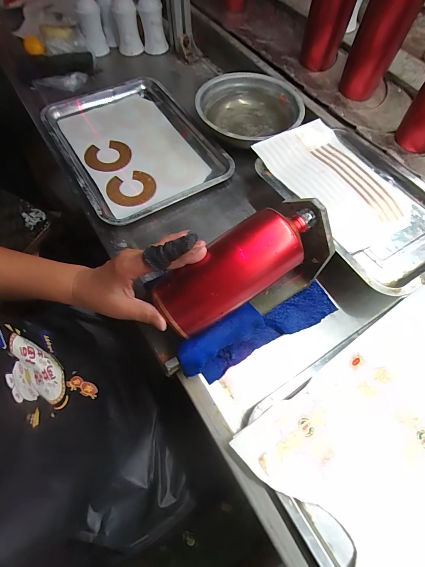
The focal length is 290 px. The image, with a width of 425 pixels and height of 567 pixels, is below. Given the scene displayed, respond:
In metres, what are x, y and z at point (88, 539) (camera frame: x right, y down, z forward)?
(-0.124, 0.255, 0.287)

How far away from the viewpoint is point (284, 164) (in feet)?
1.590

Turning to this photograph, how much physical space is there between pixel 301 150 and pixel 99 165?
14.49 inches

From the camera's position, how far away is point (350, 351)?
376mm

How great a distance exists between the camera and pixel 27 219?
2.197ft

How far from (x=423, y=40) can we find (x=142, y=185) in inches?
32.82

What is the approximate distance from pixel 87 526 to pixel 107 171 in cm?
52.5

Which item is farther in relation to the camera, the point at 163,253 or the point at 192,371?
the point at 192,371

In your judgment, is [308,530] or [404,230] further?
[404,230]

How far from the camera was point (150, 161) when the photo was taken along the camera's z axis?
0.570 meters

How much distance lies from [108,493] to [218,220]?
1.351ft

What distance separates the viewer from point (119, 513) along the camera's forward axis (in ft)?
1.072

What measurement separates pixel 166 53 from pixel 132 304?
747mm

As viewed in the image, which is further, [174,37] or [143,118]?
[174,37]

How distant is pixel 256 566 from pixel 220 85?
3.968ft

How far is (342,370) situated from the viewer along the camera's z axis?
36.8 centimetres

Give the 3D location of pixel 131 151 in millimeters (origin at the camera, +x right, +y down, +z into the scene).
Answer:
(-161, -263, 573)

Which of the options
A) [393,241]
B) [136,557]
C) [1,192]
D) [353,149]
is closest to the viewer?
[393,241]

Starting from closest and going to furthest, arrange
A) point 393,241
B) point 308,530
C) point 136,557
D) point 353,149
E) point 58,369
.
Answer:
point 308,530 < point 58,369 < point 393,241 < point 353,149 < point 136,557

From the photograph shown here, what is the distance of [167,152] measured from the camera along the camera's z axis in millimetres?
564

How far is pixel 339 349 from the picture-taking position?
0.375 m

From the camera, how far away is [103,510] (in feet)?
1.034

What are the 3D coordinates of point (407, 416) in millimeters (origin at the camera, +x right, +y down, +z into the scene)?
(240, 163, 354)
